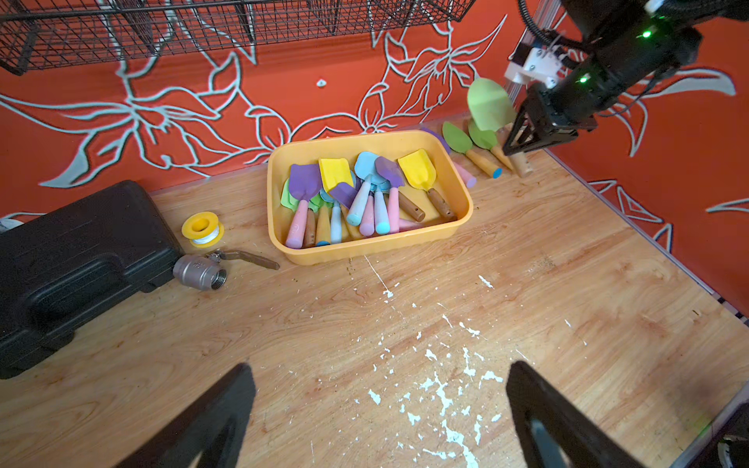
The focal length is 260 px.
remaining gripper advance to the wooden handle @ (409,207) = 0.411 meters
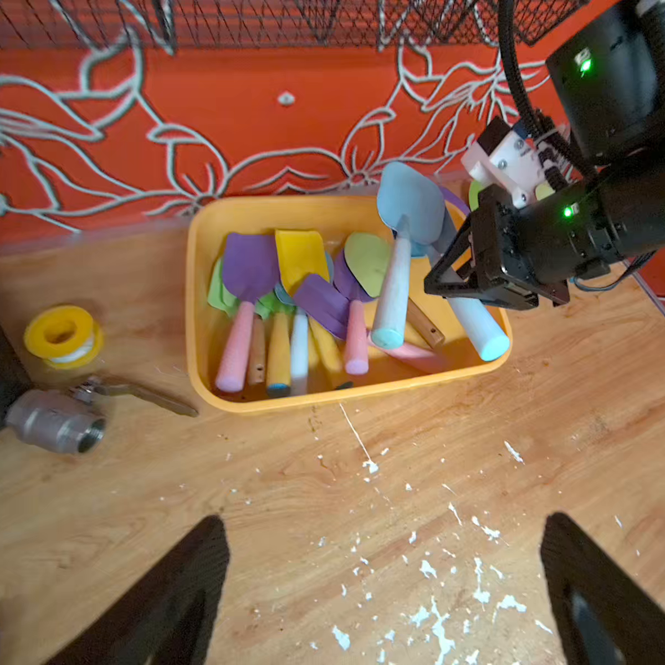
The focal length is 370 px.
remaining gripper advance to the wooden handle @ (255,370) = 0.265 meters
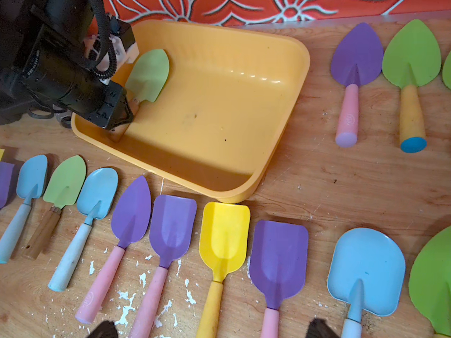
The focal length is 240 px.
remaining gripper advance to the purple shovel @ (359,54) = 0.372 meters
